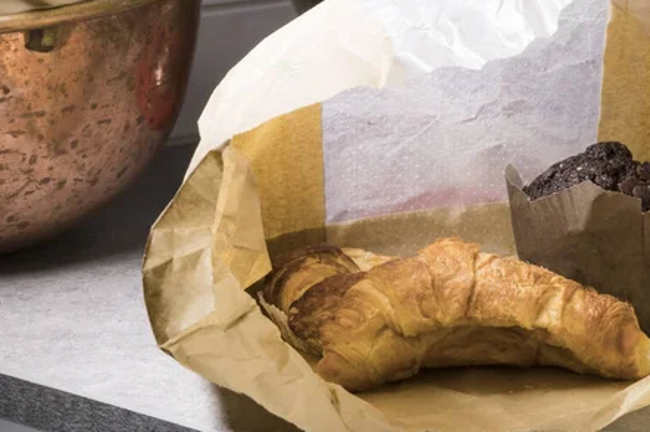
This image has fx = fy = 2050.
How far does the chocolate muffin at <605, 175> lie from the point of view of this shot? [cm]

The camera sees the chocolate muffin at <605, 175> at a depth of 91.1 centimeters.

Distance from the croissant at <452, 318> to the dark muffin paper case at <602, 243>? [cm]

The 3D distance between the dark muffin paper case at <602, 243> and the croissant at <452, 318> comes to 8.7 centimeters.

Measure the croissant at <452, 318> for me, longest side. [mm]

The true length of the croissant at <452, 318>, not its pixel size, is 158 millimeters.

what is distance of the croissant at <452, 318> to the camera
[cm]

The camera is separated from the croissant at <452, 318> by 85.4 centimeters.

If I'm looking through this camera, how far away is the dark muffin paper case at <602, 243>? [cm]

The dark muffin paper case at <602, 243> sits 90.2 centimeters from the camera.

